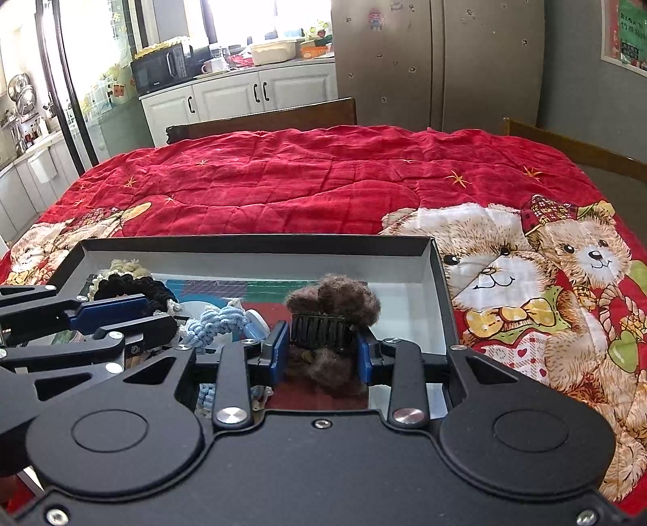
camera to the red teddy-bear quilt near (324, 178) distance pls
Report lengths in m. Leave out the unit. 0.329
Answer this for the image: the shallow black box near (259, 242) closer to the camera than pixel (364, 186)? Yes
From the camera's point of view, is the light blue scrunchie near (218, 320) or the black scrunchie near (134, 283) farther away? black scrunchie
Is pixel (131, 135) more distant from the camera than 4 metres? No
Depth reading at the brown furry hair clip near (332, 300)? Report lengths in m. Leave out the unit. 0.126
